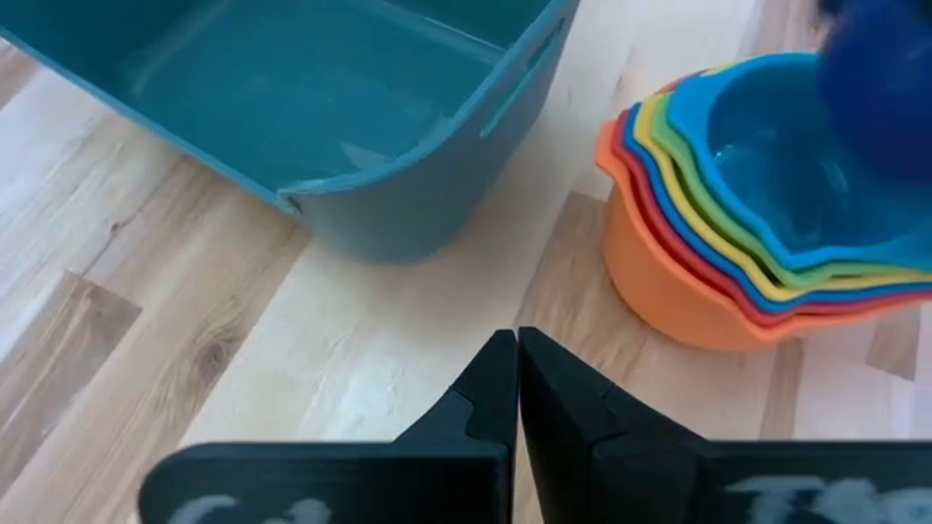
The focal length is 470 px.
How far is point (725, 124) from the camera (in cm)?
14.1
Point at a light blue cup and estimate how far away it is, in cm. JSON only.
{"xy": [826, 211], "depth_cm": 14.0}
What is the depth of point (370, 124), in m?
0.215
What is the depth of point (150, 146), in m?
0.217
